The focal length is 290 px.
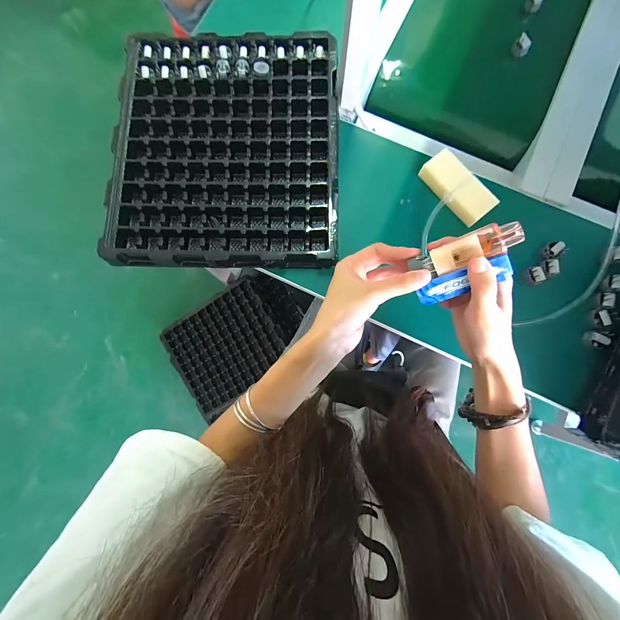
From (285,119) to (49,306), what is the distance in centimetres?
124.7

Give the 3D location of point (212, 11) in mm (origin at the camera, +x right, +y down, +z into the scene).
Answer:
(-177, -541, 532)

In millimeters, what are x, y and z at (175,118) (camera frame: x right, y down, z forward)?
(-220, -314, 481)

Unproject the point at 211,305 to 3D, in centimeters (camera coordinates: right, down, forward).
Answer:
(-34.6, -1.5, 102.8)

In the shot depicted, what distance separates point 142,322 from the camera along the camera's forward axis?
1177 mm

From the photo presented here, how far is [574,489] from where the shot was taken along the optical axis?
1059 mm

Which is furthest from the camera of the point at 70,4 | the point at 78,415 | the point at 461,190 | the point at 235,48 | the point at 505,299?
the point at 70,4

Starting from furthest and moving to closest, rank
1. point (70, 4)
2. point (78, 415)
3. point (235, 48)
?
point (70, 4) > point (78, 415) > point (235, 48)

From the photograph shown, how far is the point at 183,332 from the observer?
1048 millimetres

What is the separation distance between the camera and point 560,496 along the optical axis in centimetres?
108.0

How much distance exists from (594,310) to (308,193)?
463 millimetres

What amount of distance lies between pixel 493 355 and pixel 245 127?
1.593 feet

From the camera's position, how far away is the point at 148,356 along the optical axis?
1147mm

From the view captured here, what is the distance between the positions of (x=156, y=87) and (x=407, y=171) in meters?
0.44

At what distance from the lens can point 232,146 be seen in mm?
473

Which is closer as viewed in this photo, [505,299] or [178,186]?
[505,299]

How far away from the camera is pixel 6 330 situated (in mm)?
1171

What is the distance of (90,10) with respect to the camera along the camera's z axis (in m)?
1.49

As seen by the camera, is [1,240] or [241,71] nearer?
[241,71]

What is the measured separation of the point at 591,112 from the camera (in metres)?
0.50

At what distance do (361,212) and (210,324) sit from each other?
0.73 m

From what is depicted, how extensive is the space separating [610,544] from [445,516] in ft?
3.93
